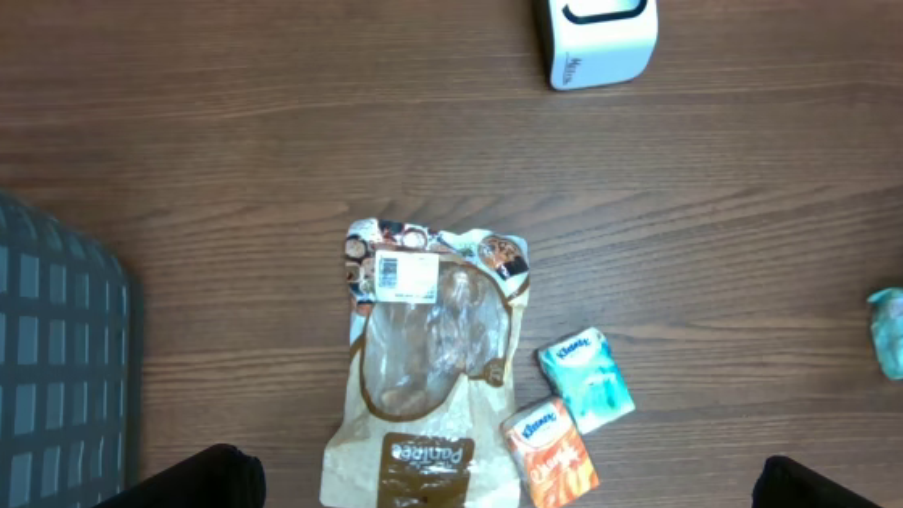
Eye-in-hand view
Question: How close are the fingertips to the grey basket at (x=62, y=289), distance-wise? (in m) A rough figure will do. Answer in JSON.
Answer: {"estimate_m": 0.34}

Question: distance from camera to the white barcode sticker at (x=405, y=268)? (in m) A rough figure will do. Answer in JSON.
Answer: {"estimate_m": 0.41}

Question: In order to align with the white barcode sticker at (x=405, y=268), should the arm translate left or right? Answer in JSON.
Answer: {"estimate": "left"}

